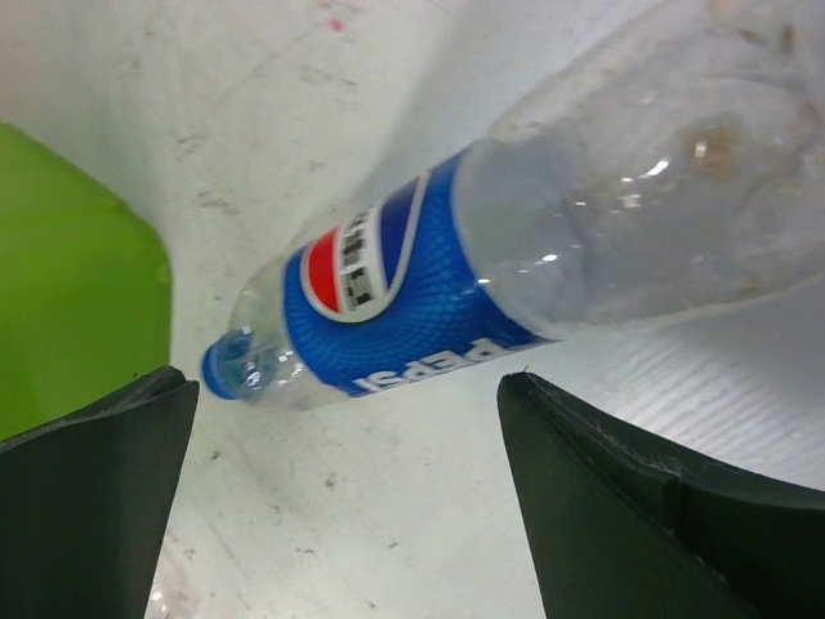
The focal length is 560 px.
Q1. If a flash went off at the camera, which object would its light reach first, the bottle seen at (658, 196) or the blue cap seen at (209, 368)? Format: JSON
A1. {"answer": "the bottle"}

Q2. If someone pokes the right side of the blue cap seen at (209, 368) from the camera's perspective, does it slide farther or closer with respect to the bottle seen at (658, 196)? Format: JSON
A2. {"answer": "farther"}

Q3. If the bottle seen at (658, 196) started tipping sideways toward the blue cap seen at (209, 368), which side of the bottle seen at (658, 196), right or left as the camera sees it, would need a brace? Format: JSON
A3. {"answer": "left"}

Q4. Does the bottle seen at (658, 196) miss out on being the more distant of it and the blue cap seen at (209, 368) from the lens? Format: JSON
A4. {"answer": "yes"}

